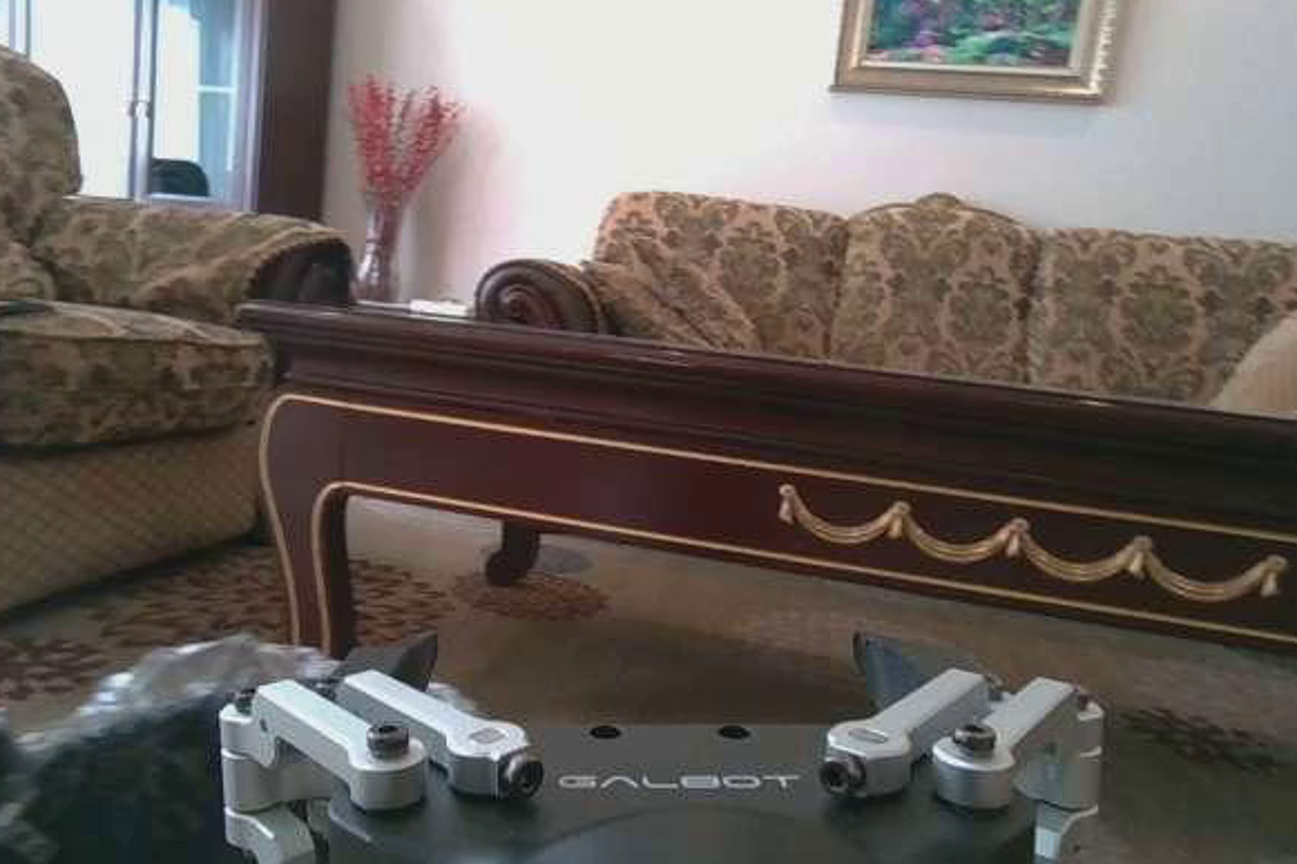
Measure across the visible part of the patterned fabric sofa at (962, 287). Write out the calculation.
True size: about 183.9 cm
Endpoints: (597, 244), (1275, 324)
Size in pixels = sqrt((1275 - 597)^2 + (324 - 244)^2) = 683 px
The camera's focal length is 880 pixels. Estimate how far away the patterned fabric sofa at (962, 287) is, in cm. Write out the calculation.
Distance from the camera = focal length * true size / size in pixels = 880 * 183.9 / 683 = 236.9 cm
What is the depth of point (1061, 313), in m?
2.38
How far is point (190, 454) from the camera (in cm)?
150.4
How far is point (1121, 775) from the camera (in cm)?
116.8
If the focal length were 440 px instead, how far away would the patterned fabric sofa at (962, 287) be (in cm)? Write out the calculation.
Distance from the camera = focal length * true size / size in pixels = 440 * 183.9 / 683 = 118.5 cm
